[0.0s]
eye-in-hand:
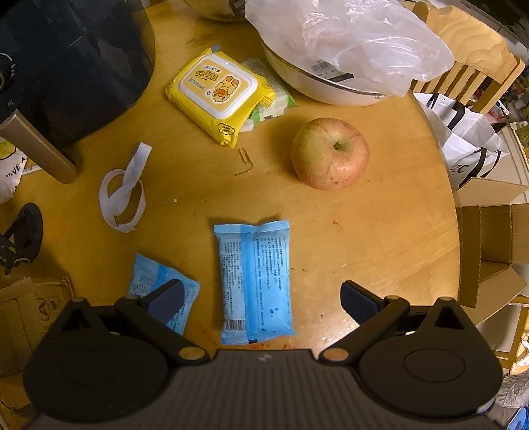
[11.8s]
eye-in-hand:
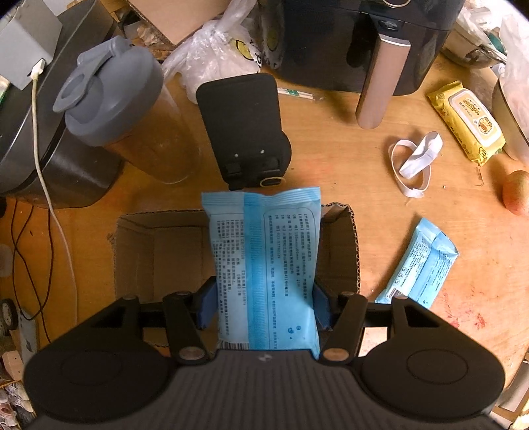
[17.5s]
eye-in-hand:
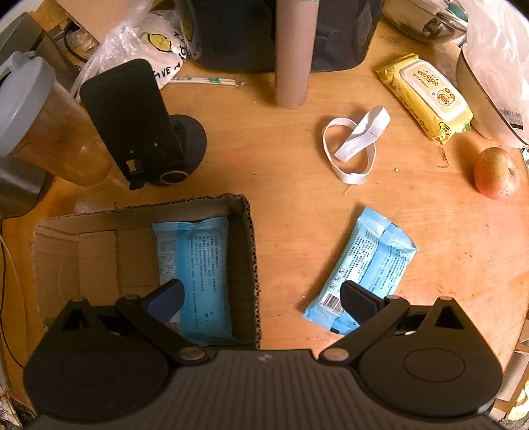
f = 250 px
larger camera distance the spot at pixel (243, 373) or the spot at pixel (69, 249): spot at pixel (69, 249)
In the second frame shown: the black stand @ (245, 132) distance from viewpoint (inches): 8.1
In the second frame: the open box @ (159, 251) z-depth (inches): 11.1
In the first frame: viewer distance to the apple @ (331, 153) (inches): 8.1
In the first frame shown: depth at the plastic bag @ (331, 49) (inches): 5.7
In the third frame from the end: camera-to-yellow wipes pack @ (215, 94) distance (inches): 9.3
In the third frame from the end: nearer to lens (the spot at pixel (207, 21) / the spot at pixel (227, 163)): spot at pixel (227, 163)
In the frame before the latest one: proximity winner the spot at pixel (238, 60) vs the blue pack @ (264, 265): blue pack @ (264, 265)
